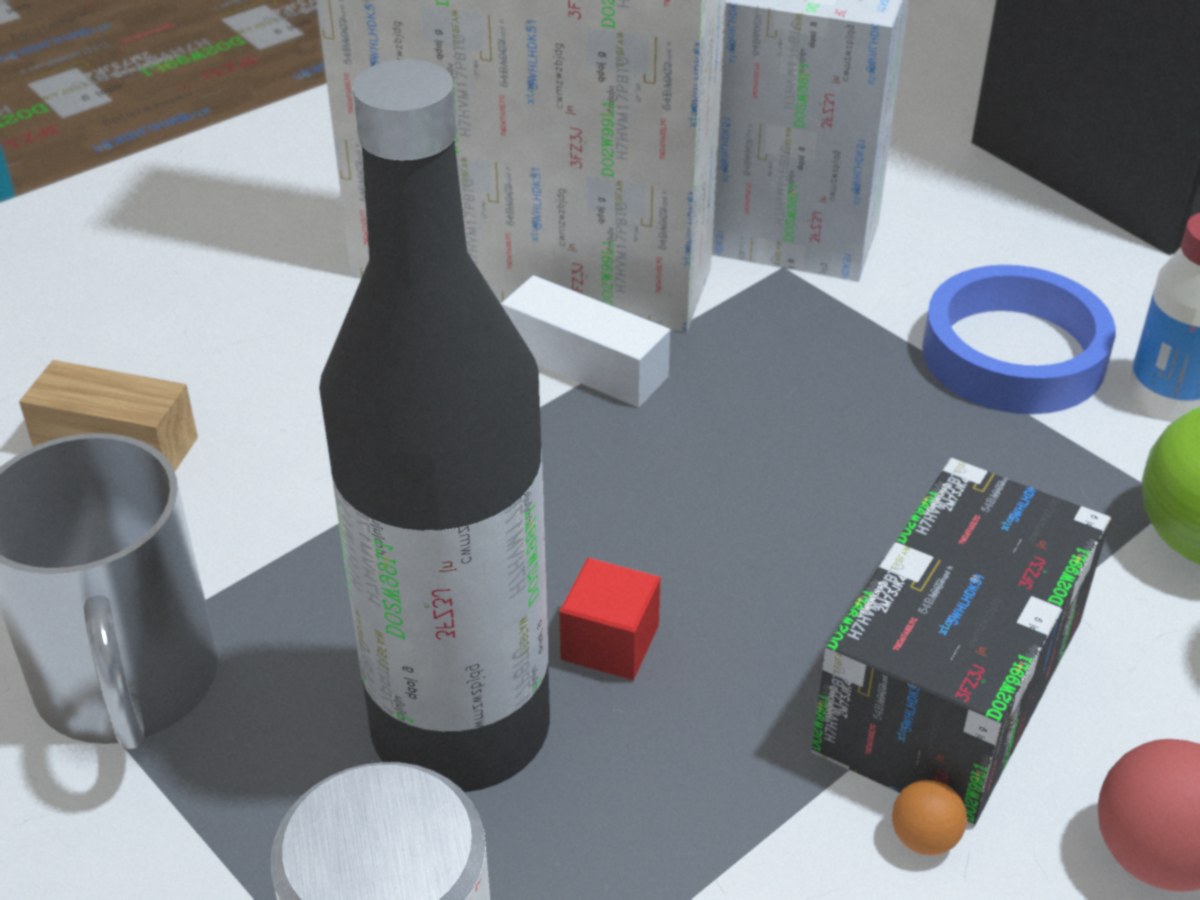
### Guess how far the bottle at pixel (436, 461) is from the lens.
21.6 inches.

### Need the farther of the mug at pixel (105, 598) and the spot at pixel (836, 258) from the camera.
The spot at pixel (836, 258).

### Report the point-to-point distance between the bottle at pixel (436, 461) and the mug at pixel (105, 598).
6.6 inches.

### please estimate depth for the block at pixel (109, 408)
31.3 inches.

### Tell me the distance from the camera to the spot at pixel (309, 722).
27.5 inches.

### What's the camera depth reading for the spot at pixel (414, 242)?
20.4 inches.

### I'm wondering how far the block at pixel (109, 408) is from the spot at pixel (145, 557).
7.1 inches.

